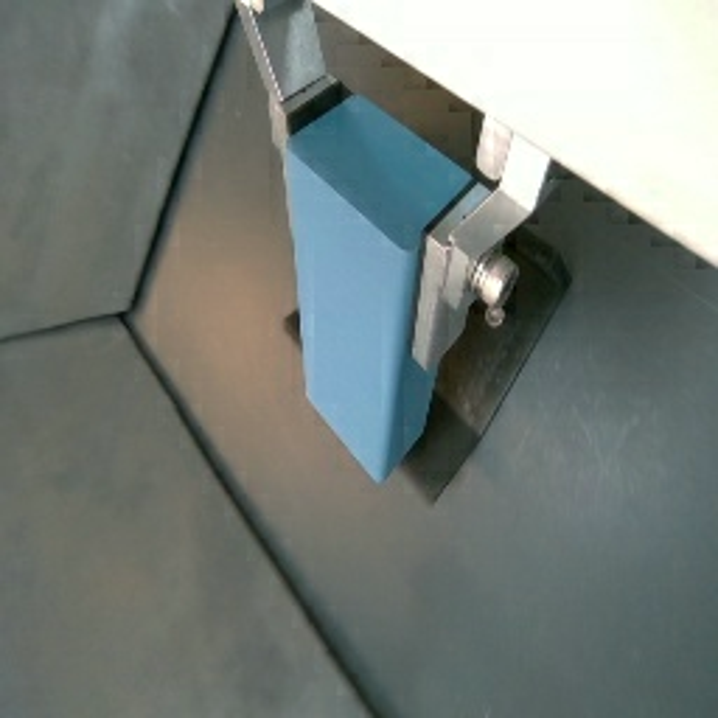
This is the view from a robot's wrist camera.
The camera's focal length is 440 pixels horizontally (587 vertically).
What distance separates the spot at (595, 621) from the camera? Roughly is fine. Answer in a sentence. By my estimate, the spot at (595, 621) is 22 cm from the camera.
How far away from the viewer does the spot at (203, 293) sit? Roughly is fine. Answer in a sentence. The spot at (203, 293) appears at a camera distance of 36 cm.
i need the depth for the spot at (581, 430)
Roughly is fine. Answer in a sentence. The depth of the spot at (581, 430) is 22 cm.
